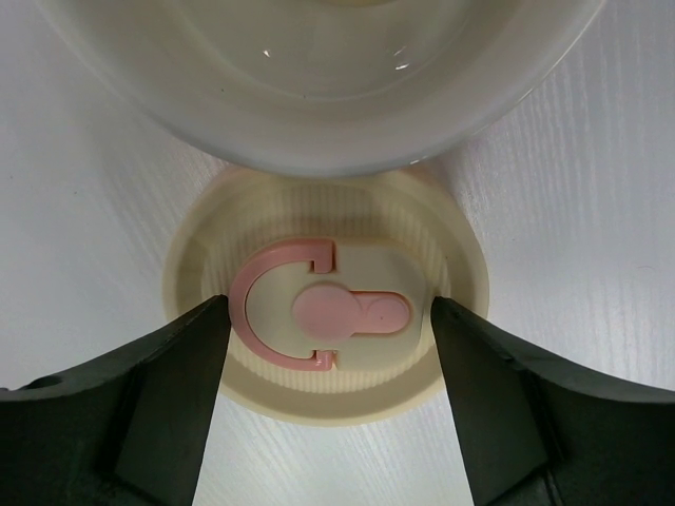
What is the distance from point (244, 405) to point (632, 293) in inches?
6.41

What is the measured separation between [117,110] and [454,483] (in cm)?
23.3

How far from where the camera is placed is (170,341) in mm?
100

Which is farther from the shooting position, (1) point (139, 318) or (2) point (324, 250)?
(1) point (139, 318)

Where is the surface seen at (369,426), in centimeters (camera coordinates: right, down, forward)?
(1.5, 8.3, 20.0)

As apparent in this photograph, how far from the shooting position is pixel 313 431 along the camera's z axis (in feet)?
0.663

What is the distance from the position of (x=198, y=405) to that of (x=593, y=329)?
0.157 m

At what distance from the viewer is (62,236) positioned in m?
0.153

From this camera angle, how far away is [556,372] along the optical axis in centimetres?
8.1

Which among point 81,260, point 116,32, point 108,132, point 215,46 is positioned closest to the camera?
point 116,32

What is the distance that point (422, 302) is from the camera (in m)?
0.146

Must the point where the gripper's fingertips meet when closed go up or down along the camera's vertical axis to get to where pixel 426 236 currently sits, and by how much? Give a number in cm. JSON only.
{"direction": "up", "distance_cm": 2.6}

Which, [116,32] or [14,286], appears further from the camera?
[14,286]

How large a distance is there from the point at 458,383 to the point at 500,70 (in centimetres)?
8.7

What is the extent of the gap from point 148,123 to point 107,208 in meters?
0.036

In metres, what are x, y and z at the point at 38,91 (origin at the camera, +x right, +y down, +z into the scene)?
(-0.095, -0.053, 0.129)

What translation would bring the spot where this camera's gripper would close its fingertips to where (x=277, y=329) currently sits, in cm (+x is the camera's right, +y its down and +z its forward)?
(-2.1, 0.7, 0.2)

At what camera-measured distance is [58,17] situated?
0.226ft

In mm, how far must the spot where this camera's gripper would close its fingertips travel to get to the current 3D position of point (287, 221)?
37

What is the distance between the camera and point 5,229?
152mm

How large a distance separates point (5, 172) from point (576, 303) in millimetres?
219

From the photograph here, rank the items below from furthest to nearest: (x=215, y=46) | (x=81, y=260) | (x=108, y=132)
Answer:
(x=81, y=260)
(x=108, y=132)
(x=215, y=46)

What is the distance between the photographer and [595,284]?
0.529ft

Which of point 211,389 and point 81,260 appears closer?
point 211,389

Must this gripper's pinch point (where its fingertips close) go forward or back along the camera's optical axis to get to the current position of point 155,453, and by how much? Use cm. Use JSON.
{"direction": "back", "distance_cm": 6.1}

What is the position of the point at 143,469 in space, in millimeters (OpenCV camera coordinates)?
(-40, 43, 83)

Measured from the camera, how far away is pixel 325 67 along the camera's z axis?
0.393ft
